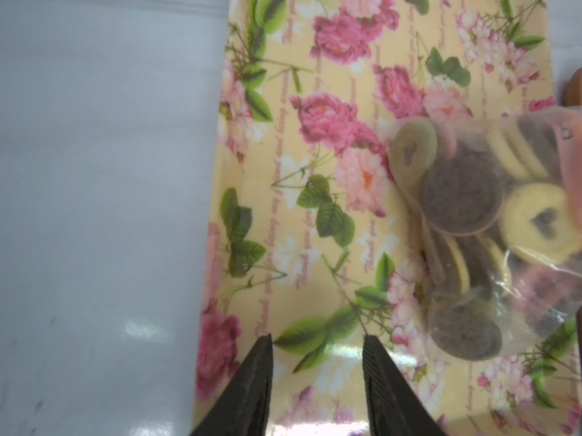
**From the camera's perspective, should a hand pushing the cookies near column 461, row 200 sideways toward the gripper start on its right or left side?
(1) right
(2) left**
(1)

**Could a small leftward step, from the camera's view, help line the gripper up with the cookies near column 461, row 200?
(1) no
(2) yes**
(1)

